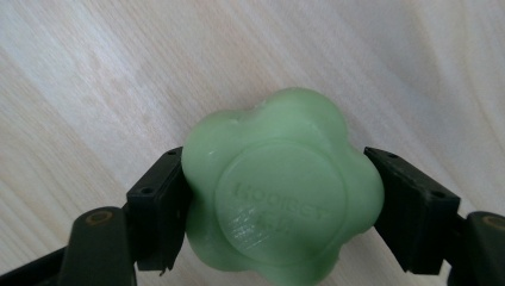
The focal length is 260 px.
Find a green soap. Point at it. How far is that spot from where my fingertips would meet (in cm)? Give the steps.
Where the fingertips would meet: pixel (272, 157), depth: about 11.2 cm
Green soap: pixel (286, 186), depth: about 6.4 cm
Ahead = object depth - fingertip depth = 6.4 - 11.2 = -4.8 cm
Right of the fingertips: about 0.0 cm
Down from the fingertips: about 0.4 cm
Straight-line distance = sqrt(ahead^2 + right^2 + down^2) = sqrt((-4.8)^2 + 0.0^2 + 0.4^2) = 4.8 cm
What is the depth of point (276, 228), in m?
0.066
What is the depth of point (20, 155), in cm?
11.1
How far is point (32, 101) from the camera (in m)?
0.107
